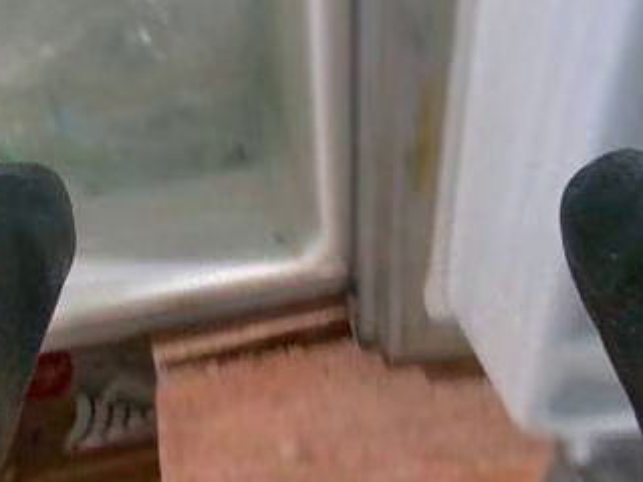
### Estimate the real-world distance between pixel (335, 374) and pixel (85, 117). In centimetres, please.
about 20.5 centimeters

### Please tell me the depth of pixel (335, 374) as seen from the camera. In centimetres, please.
about 47.7 centimeters

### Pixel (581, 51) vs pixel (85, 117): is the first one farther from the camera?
no

